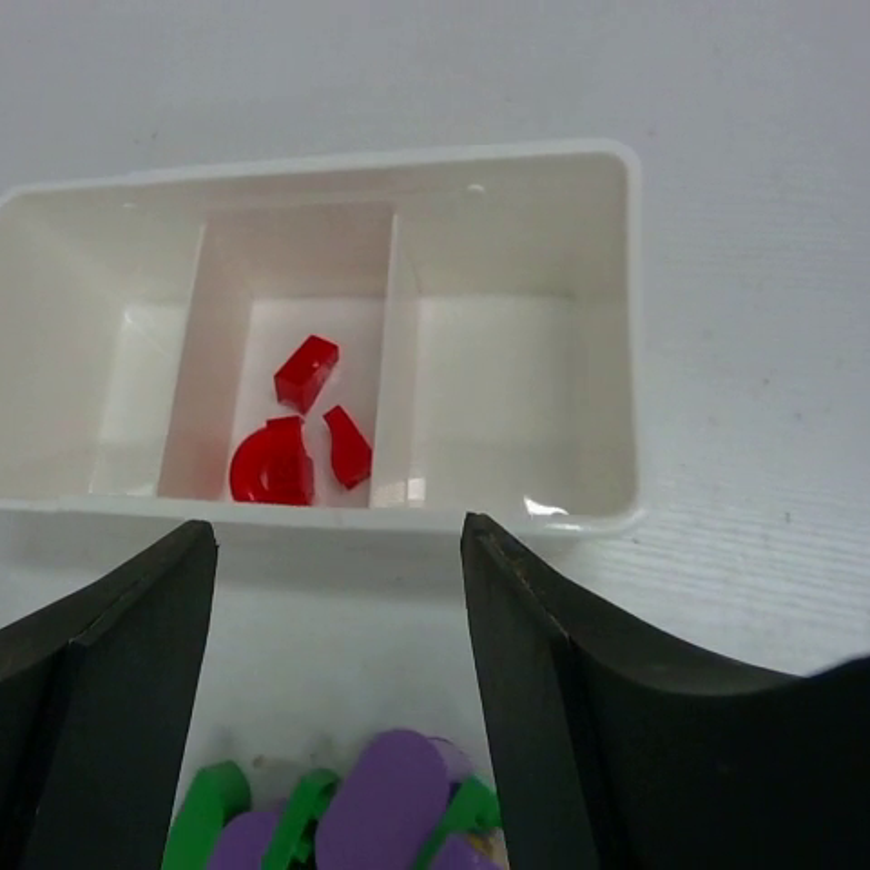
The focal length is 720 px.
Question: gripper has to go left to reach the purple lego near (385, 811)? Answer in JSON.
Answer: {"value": false}

